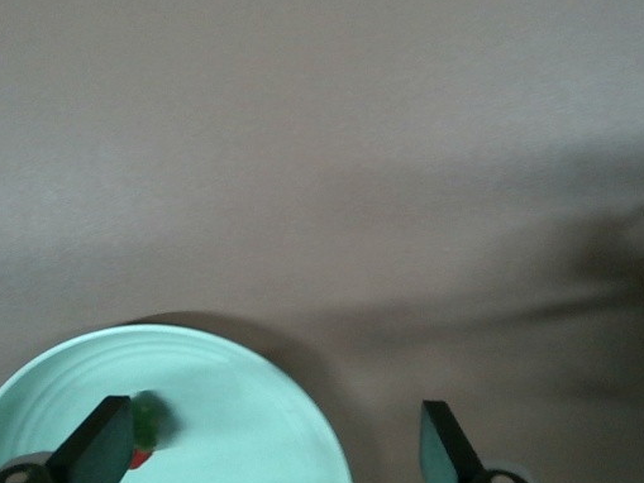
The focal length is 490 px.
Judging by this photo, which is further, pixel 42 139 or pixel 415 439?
pixel 415 439

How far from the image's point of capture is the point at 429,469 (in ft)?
0.455

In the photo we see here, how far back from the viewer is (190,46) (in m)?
0.243

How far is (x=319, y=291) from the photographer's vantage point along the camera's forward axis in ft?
0.841

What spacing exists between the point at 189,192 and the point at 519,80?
178 mm

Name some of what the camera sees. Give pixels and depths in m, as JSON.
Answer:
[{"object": "plate", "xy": [241, 464], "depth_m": 0.258}]

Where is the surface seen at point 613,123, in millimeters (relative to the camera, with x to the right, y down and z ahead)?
(150, -61, 255)

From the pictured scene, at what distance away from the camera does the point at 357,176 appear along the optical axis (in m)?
0.252

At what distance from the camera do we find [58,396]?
9.82 inches

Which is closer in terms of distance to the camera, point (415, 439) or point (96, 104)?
point (96, 104)

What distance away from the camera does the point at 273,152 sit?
0.249 m

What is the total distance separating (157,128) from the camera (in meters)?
0.246

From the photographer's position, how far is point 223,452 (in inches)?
10.14

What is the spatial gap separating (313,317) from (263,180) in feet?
0.250

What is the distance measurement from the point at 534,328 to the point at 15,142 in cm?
28.7

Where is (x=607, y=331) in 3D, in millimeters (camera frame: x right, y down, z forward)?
(153, 48, 265)

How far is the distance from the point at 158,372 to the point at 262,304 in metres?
0.064
